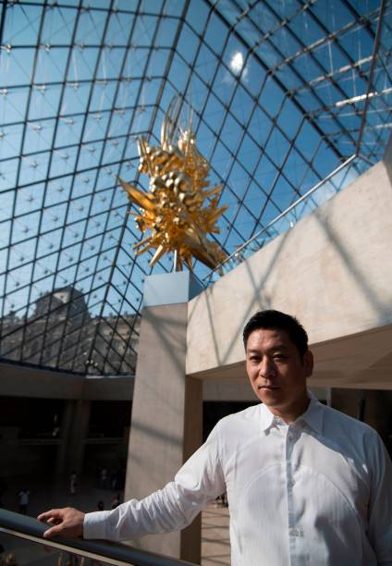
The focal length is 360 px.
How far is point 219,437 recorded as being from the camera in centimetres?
131

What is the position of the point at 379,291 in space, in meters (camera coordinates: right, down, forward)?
(1.54, 0.07, 3.00)

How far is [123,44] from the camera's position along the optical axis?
59.6ft

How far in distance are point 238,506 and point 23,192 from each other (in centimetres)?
1982

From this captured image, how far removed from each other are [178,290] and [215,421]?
792 inches

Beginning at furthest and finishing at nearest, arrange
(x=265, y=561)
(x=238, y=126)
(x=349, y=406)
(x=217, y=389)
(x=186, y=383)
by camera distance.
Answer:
(x=238, y=126), (x=217, y=389), (x=349, y=406), (x=186, y=383), (x=265, y=561)

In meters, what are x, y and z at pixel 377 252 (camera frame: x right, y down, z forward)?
(1.56, -0.26, 3.08)

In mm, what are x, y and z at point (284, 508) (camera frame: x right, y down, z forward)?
(266, 677, 1079)

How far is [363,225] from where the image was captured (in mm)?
3266

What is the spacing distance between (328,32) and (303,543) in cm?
2045

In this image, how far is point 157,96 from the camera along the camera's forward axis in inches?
909

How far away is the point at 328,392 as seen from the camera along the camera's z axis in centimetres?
1323

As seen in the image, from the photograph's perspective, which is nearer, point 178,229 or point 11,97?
point 178,229

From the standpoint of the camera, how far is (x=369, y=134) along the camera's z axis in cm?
505

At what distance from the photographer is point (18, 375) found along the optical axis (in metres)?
18.0

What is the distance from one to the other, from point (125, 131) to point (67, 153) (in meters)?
4.57

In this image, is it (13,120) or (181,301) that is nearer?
(181,301)

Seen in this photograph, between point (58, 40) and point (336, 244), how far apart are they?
1680cm

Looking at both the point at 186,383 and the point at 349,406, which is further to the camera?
the point at 349,406

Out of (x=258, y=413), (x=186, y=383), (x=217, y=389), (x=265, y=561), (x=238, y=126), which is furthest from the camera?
(x=238, y=126)

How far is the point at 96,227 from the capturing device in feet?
83.3

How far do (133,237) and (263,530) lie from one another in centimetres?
2851

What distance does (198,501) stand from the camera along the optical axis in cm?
134
